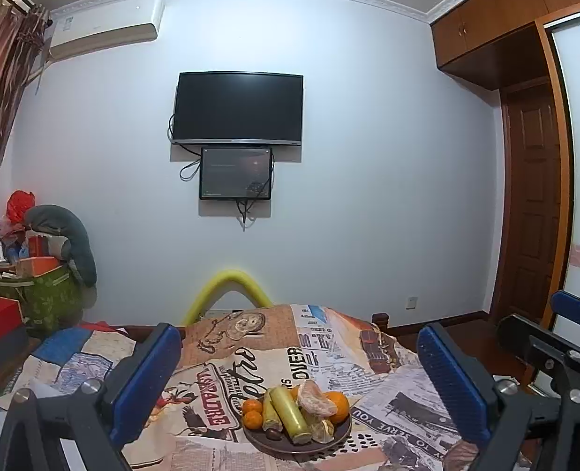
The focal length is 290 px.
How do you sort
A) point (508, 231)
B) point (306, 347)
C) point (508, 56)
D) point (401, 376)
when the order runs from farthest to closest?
point (508, 231)
point (508, 56)
point (306, 347)
point (401, 376)

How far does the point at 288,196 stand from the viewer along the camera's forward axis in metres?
1.687

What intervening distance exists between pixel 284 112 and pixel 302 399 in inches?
58.44

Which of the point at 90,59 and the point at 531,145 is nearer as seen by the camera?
the point at 90,59

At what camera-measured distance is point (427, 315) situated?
201.4cm

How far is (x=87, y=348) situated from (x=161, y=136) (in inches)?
47.51

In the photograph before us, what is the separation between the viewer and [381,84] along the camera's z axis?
1.697m

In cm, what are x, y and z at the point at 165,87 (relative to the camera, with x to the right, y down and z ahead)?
(-75.6, -89.4, 146.6)

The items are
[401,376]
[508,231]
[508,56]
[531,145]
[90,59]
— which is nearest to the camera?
[401,376]

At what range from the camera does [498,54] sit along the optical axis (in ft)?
4.033

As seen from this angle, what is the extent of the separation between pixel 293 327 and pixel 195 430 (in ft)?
1.550

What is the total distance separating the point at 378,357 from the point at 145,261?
1.420 m

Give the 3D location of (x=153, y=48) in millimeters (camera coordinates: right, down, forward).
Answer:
(-879, -1192, 1407)

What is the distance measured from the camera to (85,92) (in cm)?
135.8

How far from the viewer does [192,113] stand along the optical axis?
1450 millimetres

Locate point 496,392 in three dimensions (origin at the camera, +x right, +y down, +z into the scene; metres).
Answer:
(0.058, 0.044, 0.057)

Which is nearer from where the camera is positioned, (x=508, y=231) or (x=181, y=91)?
(x=181, y=91)

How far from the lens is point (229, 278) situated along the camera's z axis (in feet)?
5.400

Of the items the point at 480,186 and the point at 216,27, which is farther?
the point at 480,186

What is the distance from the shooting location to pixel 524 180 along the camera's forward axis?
1668 millimetres

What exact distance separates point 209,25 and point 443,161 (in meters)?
1.878

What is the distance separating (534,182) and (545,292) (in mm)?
830

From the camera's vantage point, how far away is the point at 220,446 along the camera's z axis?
1.201ft
